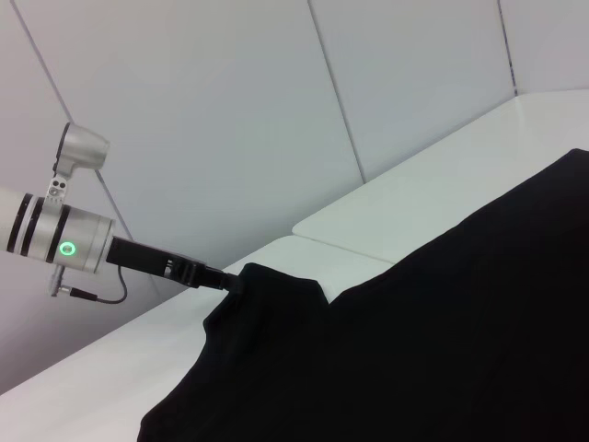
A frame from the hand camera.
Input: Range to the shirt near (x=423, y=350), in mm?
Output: 486
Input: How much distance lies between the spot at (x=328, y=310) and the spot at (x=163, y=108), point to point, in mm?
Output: 384
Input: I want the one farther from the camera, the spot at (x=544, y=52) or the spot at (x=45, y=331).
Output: spot at (x=544, y=52)
